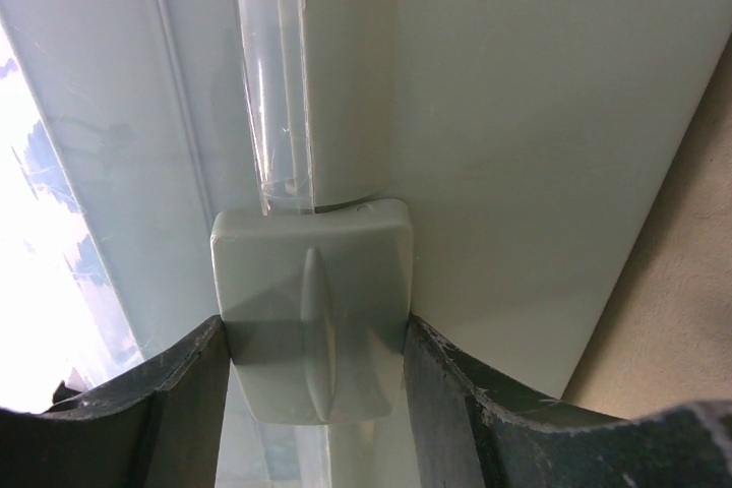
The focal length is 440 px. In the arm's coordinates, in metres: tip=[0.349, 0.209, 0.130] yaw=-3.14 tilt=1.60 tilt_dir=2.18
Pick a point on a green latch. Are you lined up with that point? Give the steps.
Green latch: at (312, 296)
Spot straight below the gripper: (670, 327)
Error right in the picture ≈ -0.026 m
Error up in the picture ≈ -0.010 m (measured in the arm's xy plane; from this camera angle, the point appears above the landing spot)
Picture right, in the arm's axes = (cos(yaw), sin(yaw)) = (cos(-3.14), sin(-3.14)) = (-1.000, -0.002)
Picture up, in the arm's axes = (-sin(yaw), cos(yaw)) = (0.002, -1.000)
Move = error right × picture right + error up × picture up = -0.026 × (-1.000, -0.002) + (-0.010) × (0.002, -1.000) = (0.026, 0.010) m
Target = tip + move = (0.349, 0.209) + (0.026, 0.010) = (0.375, 0.219) m
Length of the move = √(0.026² + 0.010²) = 0.028 m
Lined up (within 0.02 m)? 0.028 ≥ 0.02, so no
